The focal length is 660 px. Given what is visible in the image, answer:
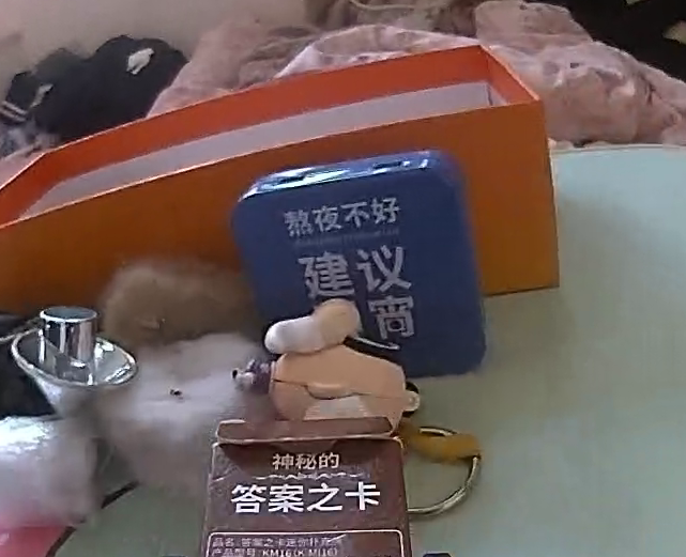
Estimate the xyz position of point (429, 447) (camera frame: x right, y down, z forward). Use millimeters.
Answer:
(23, 43, 164)

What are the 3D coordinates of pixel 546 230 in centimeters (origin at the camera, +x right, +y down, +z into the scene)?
(6.8, -1.8, 21.0)

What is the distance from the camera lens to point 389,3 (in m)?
1.18

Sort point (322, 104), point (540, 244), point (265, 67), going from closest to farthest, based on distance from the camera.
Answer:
point (540, 244), point (322, 104), point (265, 67)

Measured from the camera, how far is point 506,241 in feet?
0.70

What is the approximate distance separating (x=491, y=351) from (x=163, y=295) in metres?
0.10

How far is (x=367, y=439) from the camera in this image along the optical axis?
0.378 feet

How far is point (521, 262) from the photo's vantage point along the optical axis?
0.22m

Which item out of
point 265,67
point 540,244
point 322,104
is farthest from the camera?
point 265,67

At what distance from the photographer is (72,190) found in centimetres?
31.5

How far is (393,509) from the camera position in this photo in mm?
103

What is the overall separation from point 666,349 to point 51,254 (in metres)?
0.20

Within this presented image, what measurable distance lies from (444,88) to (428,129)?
11.4 cm

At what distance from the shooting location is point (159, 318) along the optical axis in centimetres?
17.3

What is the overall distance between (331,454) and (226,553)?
26 mm

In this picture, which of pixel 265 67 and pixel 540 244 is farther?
pixel 265 67

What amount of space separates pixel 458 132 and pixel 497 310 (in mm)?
66

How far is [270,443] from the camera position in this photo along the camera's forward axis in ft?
0.38

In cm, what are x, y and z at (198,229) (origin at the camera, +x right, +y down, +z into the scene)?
(-4.6, -1.6, 20.4)

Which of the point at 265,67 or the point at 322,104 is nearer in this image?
the point at 322,104

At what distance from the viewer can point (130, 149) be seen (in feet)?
1.05

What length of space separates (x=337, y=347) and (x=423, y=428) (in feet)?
0.11
